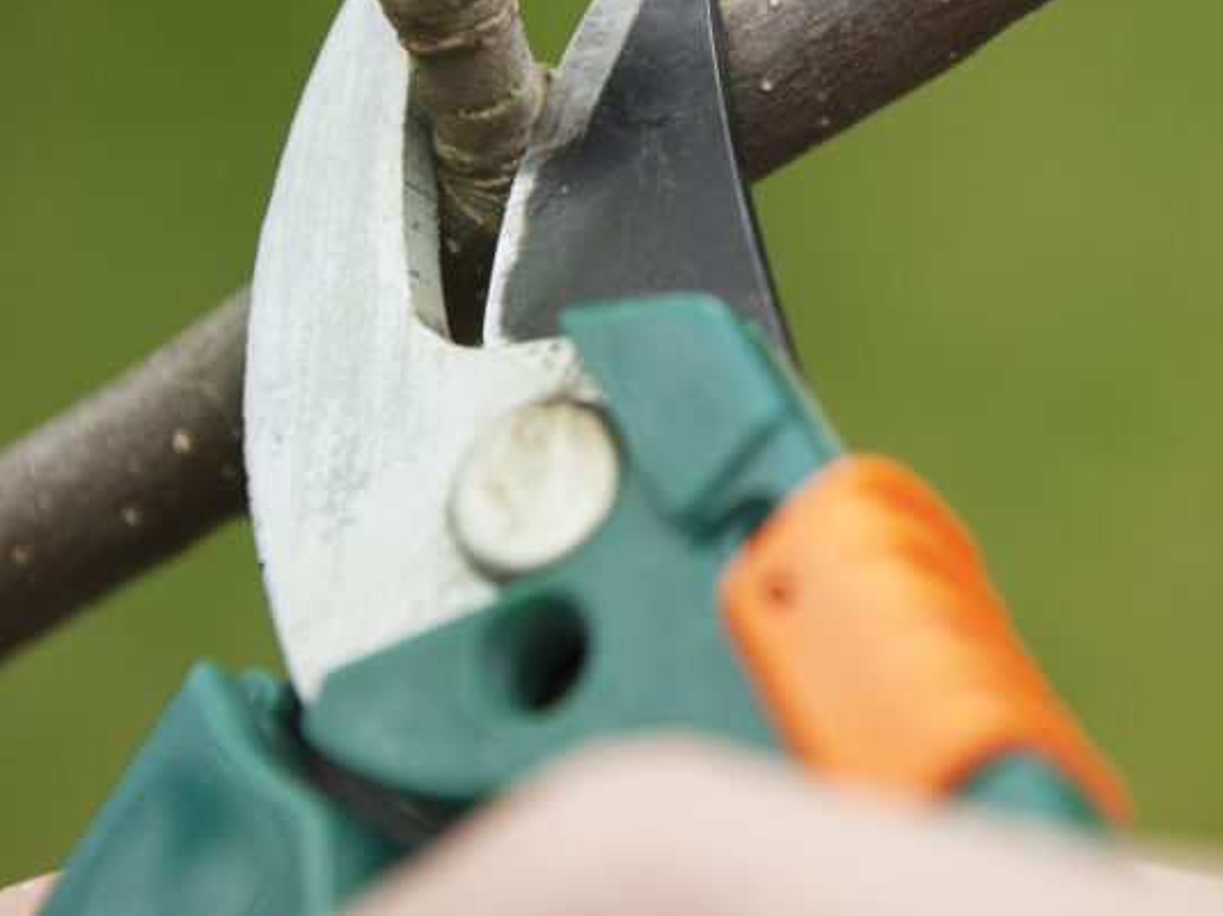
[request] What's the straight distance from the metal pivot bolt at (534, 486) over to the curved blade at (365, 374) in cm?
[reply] 2.3 cm.
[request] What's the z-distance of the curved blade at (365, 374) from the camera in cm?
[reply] 27.3 cm.
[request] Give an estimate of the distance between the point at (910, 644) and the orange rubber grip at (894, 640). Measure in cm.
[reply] 0.1 cm.
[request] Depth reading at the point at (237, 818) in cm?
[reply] 25.3 cm.
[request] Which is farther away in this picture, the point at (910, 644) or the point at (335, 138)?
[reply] The point at (335, 138).
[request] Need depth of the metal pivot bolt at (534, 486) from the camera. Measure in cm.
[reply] 25.7 cm.
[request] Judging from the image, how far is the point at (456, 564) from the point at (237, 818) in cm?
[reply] 2.4 cm.
